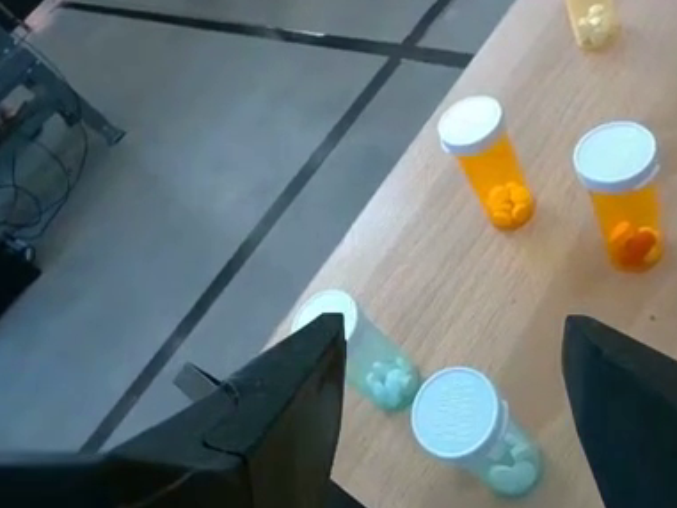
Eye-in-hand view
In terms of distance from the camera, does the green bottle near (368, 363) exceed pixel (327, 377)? yes
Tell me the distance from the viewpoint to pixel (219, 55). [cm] 274.6
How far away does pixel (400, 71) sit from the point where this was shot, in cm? 200.3
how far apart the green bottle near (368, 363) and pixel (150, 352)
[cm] 179.2
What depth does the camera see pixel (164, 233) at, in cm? 218.8
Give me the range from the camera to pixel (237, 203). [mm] 2060
